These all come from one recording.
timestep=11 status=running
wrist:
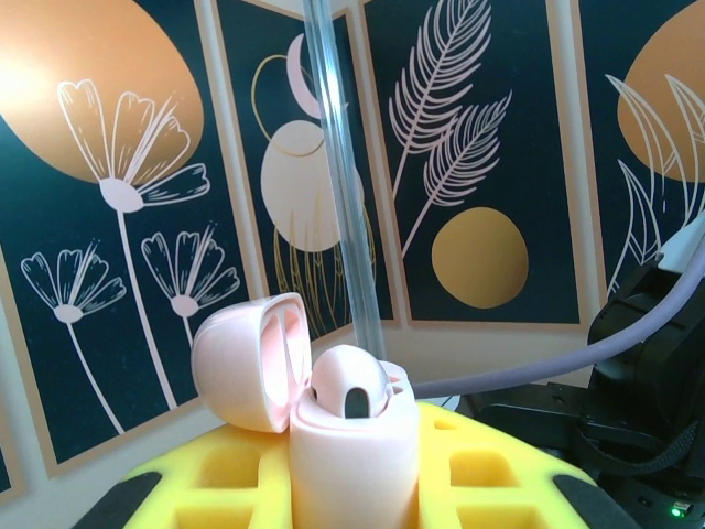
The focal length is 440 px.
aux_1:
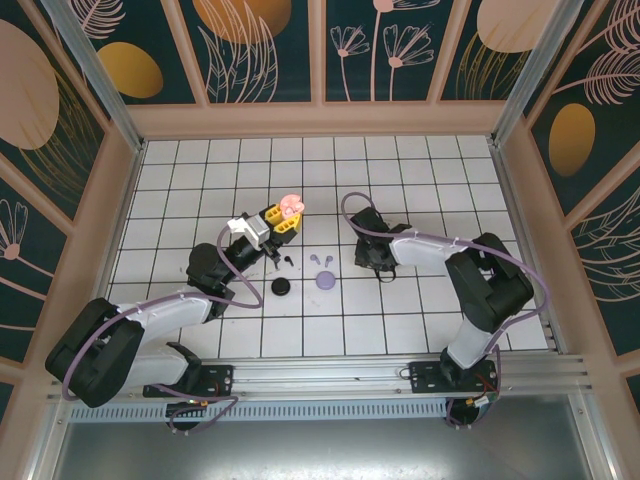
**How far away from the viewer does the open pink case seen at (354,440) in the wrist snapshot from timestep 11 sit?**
~60 mm

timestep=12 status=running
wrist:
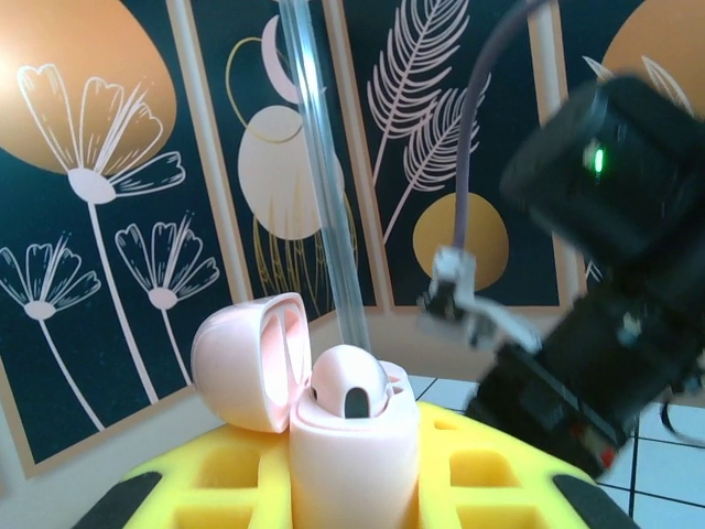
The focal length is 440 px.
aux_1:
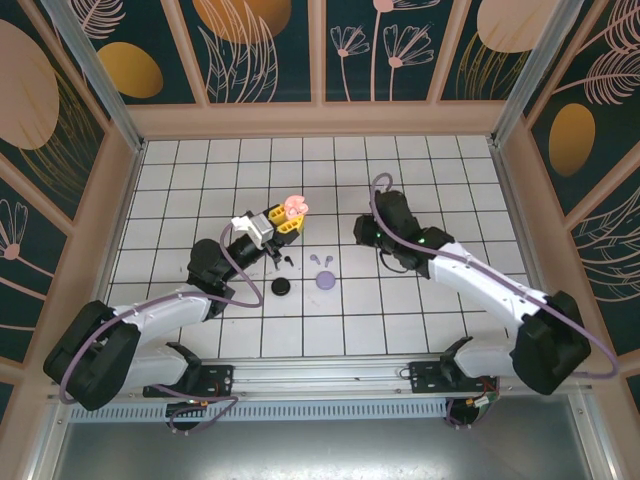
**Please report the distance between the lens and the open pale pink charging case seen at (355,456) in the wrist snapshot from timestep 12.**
~59 mm

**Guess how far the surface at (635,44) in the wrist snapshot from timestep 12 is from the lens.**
~567 mm

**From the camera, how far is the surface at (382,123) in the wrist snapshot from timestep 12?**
~802 mm

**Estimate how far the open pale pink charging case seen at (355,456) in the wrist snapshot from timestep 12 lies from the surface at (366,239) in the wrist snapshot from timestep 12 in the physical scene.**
~829 mm

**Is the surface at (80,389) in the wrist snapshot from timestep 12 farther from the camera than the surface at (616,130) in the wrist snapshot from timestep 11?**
no

